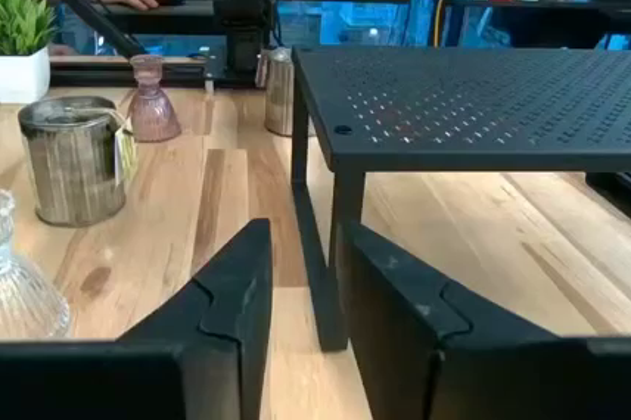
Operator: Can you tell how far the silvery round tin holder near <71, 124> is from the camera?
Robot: The depth is 36.7 cm.
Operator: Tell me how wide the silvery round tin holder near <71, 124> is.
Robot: My estimate is 6.8 cm.
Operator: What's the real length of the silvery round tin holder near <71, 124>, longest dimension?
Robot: Approximately 10.9 cm.
